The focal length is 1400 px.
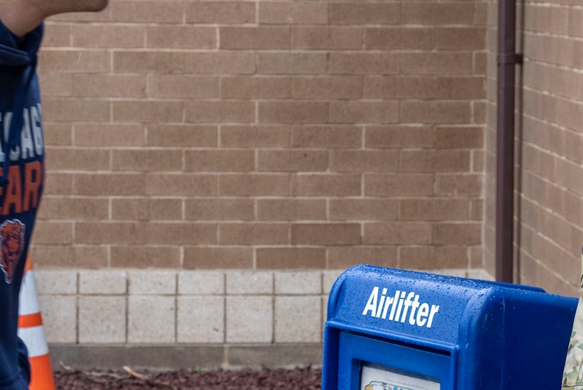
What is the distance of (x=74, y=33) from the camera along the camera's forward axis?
7296mm

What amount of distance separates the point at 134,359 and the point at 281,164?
1.31 m

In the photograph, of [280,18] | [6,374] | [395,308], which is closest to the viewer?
[6,374]

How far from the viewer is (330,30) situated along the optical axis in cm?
735

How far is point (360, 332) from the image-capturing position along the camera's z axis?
3057 mm

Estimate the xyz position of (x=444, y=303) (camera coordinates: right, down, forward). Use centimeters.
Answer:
(31, 22, 288)

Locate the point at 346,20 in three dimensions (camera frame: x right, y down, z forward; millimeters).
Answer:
(290, -908, 7349)

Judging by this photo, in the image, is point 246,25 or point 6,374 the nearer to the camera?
point 6,374

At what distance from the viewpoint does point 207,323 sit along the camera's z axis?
24.6 feet

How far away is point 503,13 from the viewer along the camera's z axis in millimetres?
6813

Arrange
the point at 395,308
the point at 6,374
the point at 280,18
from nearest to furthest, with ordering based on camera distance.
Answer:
the point at 6,374 < the point at 395,308 < the point at 280,18

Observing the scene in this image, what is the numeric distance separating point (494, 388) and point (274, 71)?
4680 millimetres

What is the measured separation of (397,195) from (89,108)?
1687mm

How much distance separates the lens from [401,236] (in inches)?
295

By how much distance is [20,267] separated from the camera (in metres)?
2.30

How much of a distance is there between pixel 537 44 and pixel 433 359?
3917 mm

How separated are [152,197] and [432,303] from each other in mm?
4642

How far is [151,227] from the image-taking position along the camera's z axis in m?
7.44

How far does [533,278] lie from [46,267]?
2585mm

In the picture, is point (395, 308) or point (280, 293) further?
point (280, 293)

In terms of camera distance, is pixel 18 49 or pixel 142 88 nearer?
pixel 18 49

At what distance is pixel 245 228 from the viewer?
24.5 ft

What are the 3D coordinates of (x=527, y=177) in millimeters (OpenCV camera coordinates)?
(1141, -83, 6766)
